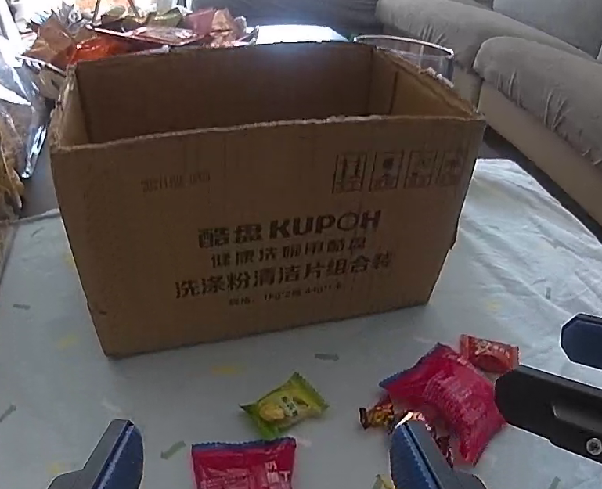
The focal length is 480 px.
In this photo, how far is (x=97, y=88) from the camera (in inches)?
12.17

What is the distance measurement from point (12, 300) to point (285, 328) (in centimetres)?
20.9

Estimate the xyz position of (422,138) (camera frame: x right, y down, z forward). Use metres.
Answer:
(0.064, -0.056, 0.245)

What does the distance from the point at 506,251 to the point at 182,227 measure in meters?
0.298

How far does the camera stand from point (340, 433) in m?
0.256

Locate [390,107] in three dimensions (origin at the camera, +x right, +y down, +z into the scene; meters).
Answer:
(0.069, -0.106, 0.357)

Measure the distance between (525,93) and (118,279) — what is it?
3.788ft

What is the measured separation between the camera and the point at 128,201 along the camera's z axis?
21.8 centimetres

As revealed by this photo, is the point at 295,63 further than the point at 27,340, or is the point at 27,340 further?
the point at 295,63

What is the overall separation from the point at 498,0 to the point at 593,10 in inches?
20.91

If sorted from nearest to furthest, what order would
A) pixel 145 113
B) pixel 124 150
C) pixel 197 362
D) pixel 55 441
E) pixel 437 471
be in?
pixel 437 471 → pixel 124 150 → pixel 55 441 → pixel 197 362 → pixel 145 113

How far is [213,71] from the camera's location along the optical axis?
0.331m

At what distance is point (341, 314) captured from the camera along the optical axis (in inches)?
12.60

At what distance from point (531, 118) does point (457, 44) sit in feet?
1.294

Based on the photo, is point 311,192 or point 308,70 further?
point 308,70

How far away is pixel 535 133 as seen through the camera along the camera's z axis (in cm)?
112.0

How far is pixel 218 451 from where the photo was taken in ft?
0.770

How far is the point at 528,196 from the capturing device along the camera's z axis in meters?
0.476

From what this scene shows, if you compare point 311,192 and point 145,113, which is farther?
point 145,113

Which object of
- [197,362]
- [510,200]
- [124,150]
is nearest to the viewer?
[124,150]

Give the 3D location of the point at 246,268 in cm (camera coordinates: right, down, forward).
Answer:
(-3.0, 1.3, 26.8)

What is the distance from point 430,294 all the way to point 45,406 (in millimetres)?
270

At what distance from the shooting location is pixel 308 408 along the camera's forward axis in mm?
257
